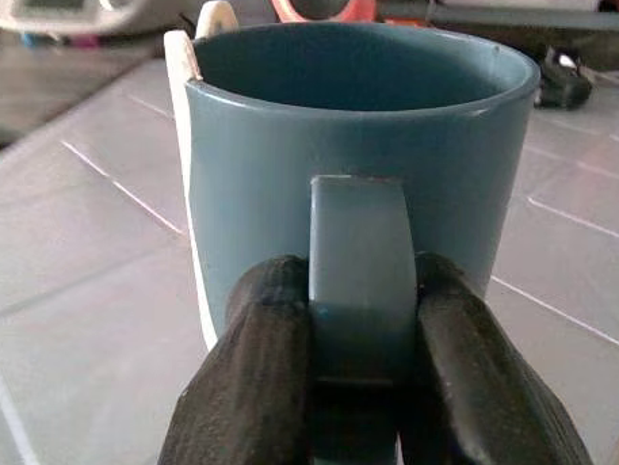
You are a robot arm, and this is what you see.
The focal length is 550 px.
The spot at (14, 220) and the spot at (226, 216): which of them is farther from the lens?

The spot at (14, 220).

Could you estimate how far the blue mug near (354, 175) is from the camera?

That's 3.6 inches.

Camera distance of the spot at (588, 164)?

I'd estimate 17.1 inches.

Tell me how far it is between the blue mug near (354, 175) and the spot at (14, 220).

approx 10.7 inches

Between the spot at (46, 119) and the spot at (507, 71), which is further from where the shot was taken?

I think the spot at (46, 119).

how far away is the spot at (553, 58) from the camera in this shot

Close to 26.1 inches.

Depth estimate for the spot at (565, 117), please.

Looks like 22.1 inches.

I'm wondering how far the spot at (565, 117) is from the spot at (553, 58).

~5.5 inches

